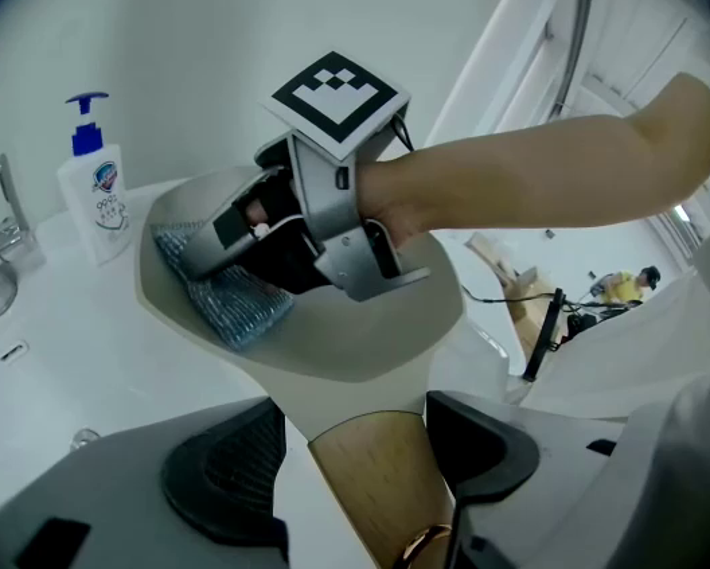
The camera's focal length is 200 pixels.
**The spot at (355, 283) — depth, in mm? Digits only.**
133

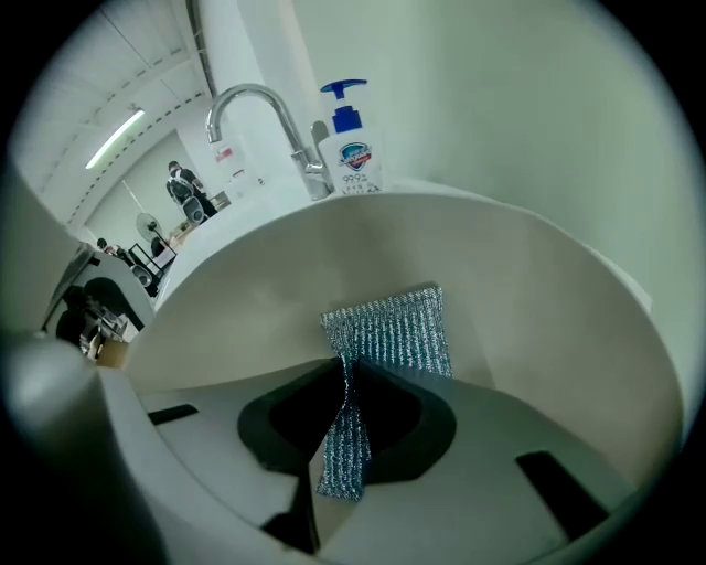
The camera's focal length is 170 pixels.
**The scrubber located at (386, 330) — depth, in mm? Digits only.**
118

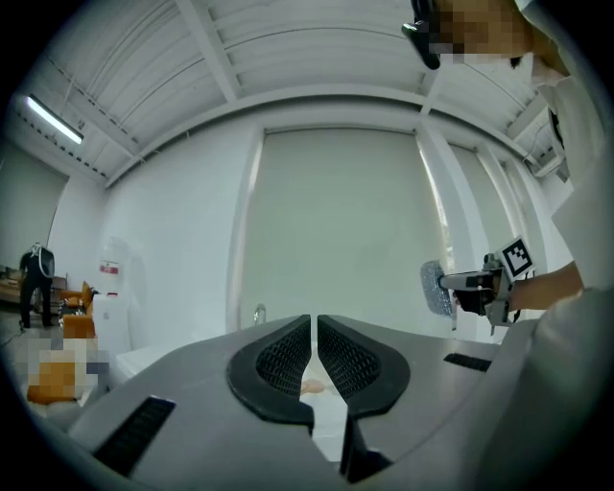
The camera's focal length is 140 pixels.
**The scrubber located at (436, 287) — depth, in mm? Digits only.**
234

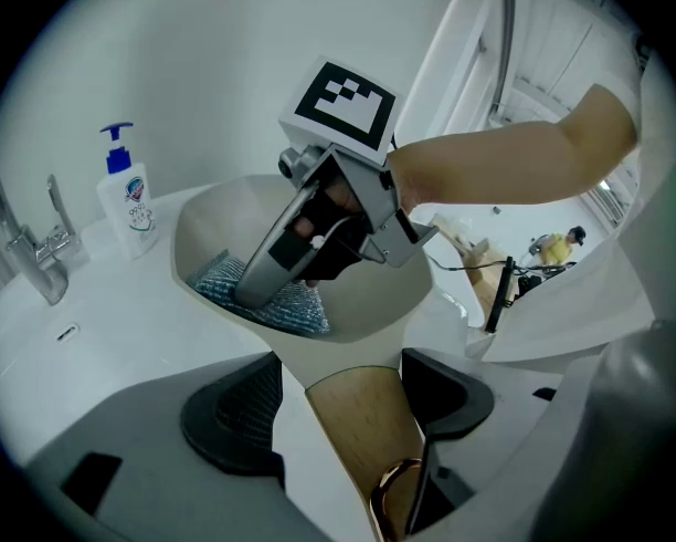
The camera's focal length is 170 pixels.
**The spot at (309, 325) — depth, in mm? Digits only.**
152

